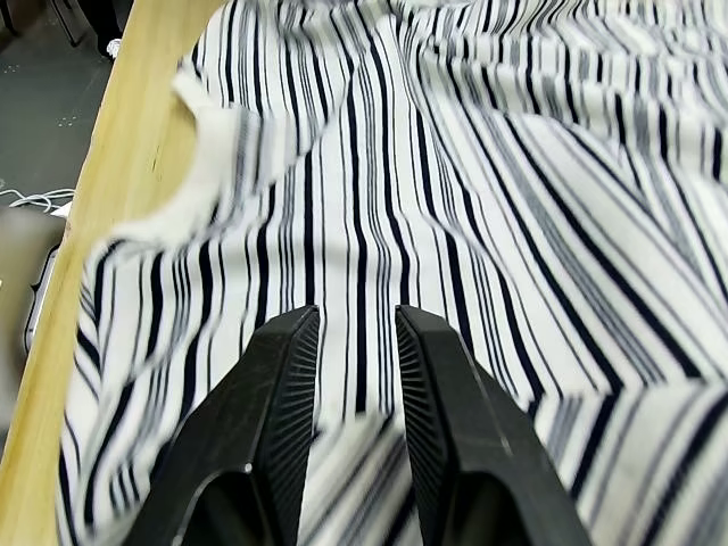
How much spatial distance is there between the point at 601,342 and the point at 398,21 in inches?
9.65

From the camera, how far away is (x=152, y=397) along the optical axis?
0.429ft

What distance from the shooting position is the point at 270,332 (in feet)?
0.253

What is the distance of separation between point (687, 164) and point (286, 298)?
0.636 feet

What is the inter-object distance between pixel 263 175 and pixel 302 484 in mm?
157

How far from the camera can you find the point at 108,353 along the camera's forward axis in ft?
0.463

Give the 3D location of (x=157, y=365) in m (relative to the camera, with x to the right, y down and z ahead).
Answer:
(-0.081, 0.028, 0.136)

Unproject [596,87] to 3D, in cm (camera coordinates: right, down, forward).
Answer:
(12.6, -11.1, 18.6)

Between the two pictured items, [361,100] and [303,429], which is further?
[361,100]

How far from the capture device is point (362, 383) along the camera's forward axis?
0.409 feet

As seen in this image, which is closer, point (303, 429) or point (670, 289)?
point (303, 429)

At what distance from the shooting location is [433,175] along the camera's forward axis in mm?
178

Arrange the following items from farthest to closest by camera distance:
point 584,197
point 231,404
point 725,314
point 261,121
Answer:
point 261,121
point 584,197
point 725,314
point 231,404

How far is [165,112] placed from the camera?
0.219 m

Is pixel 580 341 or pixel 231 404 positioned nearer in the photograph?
pixel 231 404

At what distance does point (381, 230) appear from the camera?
16.0 centimetres

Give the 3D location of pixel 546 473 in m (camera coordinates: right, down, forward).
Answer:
(0.028, 0.027, 0.052)

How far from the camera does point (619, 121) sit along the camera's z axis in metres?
0.175

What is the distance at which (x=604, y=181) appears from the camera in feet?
0.520

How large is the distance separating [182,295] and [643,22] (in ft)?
1.081

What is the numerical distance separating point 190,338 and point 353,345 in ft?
0.217

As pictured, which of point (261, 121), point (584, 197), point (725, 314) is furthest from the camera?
point (261, 121)
